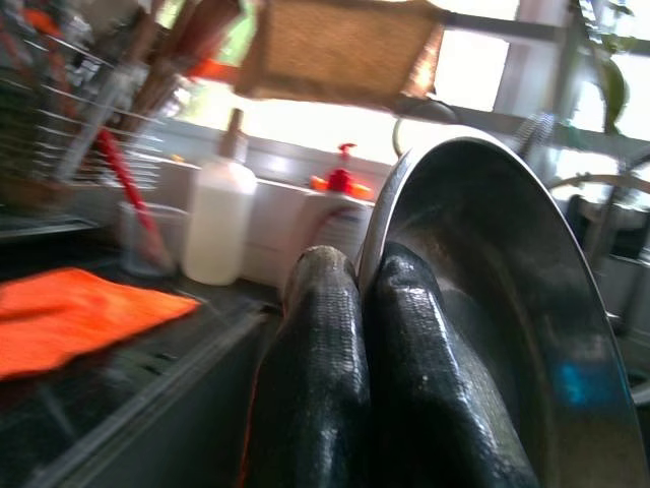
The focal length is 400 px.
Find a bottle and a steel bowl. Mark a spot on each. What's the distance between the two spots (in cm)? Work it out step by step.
Bottle: at (224, 183), depth ≈ 46.3 cm
Steel bowl: at (459, 200), depth ≈ 17.7 cm
Gap in the image plane ≈ 18.4 cm
Depth gap = 46.3 − 17.7 = 28.6 cm
Distance = √(gap in the image plane² + depth gap²) = √(18.4² + 28.6²) = 34.0 cm
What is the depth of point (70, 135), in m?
0.371
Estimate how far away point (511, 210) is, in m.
0.190
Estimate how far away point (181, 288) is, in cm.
44.5
